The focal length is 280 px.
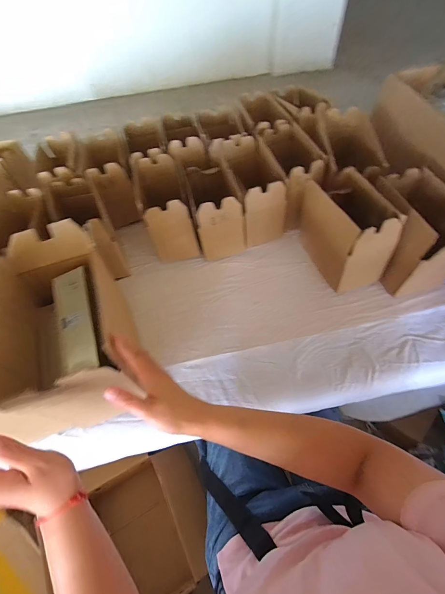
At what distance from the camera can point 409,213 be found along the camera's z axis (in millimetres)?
472

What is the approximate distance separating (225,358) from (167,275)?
273 millimetres

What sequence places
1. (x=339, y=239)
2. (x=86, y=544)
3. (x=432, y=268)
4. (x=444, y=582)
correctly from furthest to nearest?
(x=432, y=268), (x=339, y=239), (x=86, y=544), (x=444, y=582)

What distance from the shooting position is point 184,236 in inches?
24.90

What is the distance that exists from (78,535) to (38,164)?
900 millimetres

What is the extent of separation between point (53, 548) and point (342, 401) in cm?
45.0

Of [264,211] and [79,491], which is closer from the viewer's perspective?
[79,491]

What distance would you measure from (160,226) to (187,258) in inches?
5.03

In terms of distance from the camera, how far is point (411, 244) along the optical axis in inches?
18.88

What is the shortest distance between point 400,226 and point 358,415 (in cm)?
84.0

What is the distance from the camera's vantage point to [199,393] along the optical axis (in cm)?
51.6

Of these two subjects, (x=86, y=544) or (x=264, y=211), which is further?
(x=264, y=211)

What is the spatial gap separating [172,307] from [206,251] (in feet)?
0.505

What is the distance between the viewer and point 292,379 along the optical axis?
521 millimetres

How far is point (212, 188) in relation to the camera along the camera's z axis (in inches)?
28.11

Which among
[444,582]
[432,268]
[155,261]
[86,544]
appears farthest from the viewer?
[155,261]

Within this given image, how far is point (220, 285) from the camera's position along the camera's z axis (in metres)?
0.659

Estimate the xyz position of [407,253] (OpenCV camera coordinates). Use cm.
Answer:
(32.6, -7.5, 49.6)

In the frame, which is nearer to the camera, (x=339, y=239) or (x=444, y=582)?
(x=444, y=582)

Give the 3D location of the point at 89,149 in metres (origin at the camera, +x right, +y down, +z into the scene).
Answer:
(-0.326, -0.359, 0.692)

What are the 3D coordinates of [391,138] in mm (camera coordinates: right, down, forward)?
(407, -382, 684)

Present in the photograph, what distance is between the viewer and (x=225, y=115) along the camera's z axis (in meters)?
0.816

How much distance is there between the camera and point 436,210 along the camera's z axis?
0.528 meters
